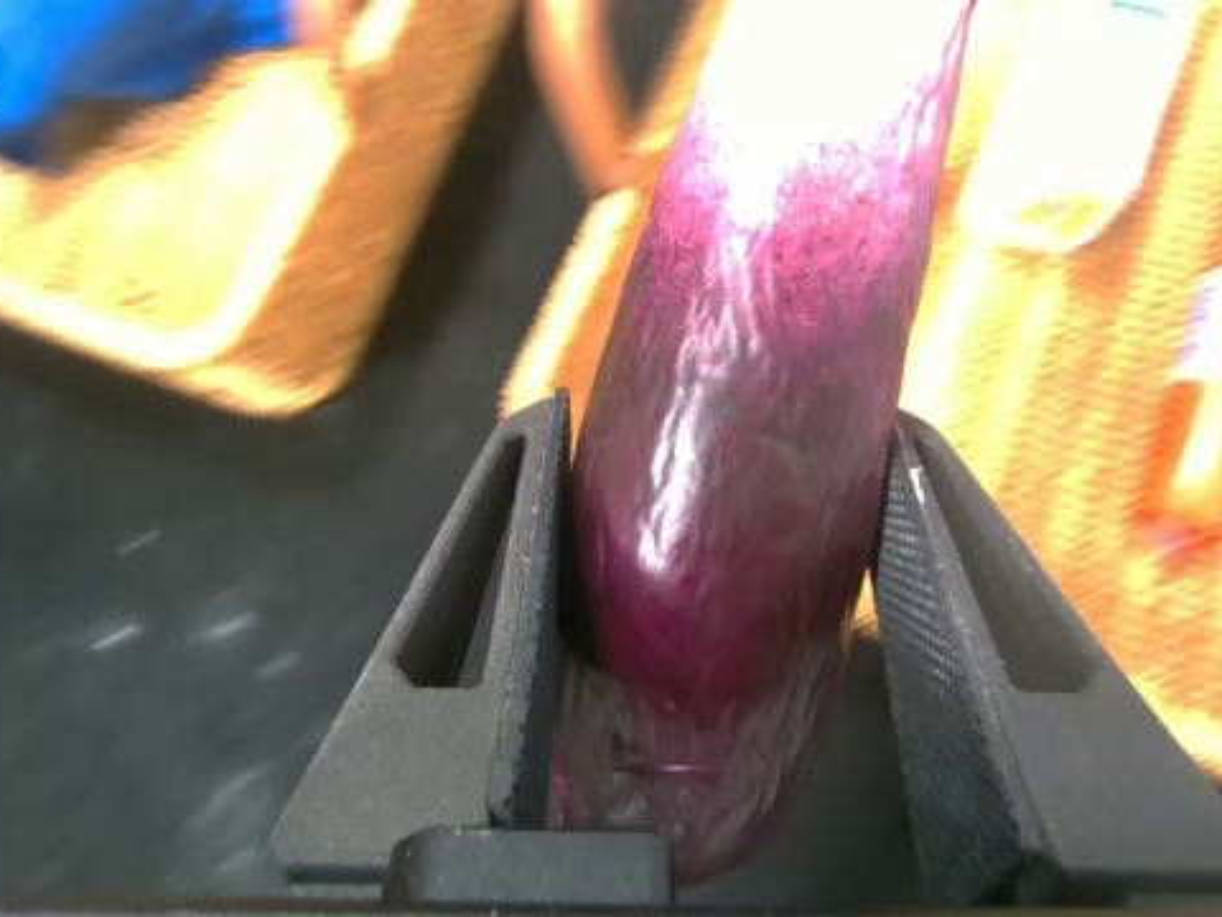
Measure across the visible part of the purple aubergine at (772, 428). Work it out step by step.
Physical span ≈ 4.0 cm
Endpoints: (592, 395), (887, 450)
Span in the image = √((887 - 592)² + (450 - 395)²) = 300 px
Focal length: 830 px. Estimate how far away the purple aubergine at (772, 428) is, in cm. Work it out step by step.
Depth = focal length · physical span / span in the image = 830 · 4.0 / 300 = 11.1 cm
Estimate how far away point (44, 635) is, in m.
0.314
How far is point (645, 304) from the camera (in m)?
0.108
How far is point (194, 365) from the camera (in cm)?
25.5
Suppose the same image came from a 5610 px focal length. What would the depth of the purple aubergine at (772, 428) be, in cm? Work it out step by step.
Depth = focal length · physical span / span in the image = 5610 · 4.0 / 300 = 74.8 cm
